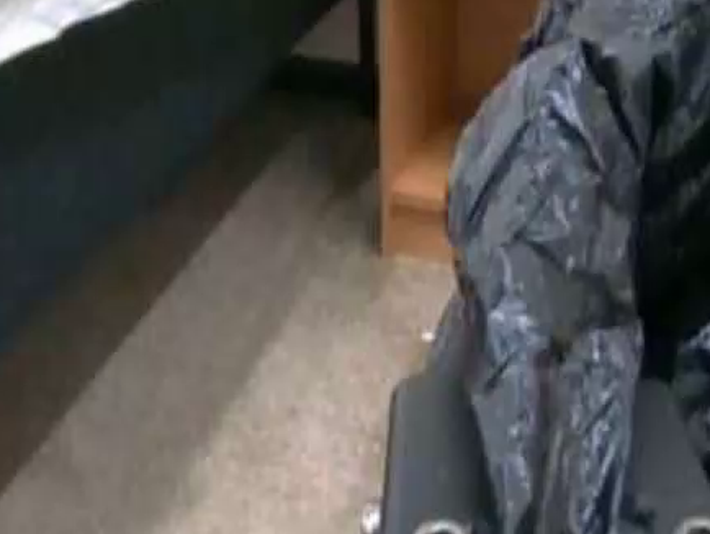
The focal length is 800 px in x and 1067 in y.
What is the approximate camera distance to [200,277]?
0.986 m

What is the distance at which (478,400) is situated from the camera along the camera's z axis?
0.330ft

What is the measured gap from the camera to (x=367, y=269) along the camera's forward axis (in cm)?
98.3

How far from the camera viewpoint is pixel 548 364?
99mm

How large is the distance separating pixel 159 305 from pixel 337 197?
0.286m

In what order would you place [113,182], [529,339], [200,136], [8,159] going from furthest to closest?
[200,136], [113,182], [8,159], [529,339]

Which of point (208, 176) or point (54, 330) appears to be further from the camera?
point (208, 176)

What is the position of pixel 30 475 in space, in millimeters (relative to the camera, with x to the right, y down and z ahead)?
(-293, 145, 753)

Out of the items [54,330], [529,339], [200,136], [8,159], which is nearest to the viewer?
[529,339]

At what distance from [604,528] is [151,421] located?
0.753 m

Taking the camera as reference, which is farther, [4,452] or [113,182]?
[4,452]

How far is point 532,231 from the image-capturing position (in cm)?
10.8

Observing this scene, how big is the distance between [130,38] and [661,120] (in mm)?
563

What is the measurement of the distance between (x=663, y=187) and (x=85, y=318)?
0.870 m

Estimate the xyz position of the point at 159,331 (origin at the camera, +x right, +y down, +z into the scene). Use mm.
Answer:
(-212, 56, 910)

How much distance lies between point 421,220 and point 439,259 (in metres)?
0.043

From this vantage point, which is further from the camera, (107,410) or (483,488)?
(107,410)

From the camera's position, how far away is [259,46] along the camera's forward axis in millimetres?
866

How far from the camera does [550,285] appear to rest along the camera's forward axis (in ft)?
0.345

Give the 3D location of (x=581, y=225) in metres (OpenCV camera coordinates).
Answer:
(0.031, -0.004, 0.108)

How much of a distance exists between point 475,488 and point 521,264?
0.024m

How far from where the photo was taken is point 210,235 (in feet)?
3.490

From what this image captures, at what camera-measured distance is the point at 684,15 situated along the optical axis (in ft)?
0.425
